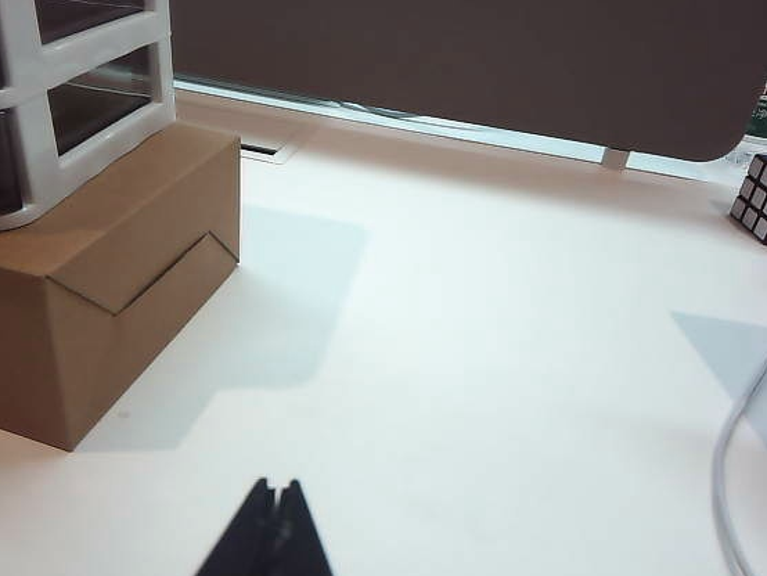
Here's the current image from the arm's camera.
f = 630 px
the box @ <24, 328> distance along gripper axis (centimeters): 13
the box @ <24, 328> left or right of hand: left
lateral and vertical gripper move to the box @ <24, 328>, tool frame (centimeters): 12 to the left, 7 down
